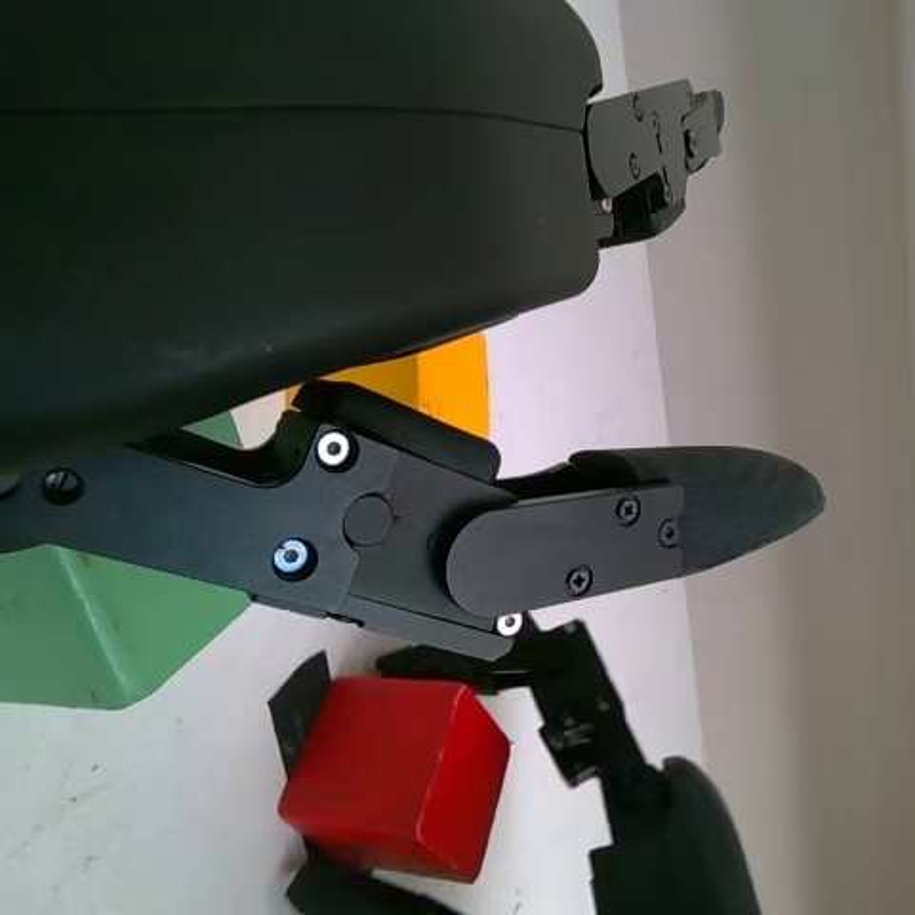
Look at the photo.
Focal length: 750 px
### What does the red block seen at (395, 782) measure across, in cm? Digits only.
6.0

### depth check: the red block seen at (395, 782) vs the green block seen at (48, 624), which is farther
red block

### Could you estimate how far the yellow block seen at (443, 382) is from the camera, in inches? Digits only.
9.0

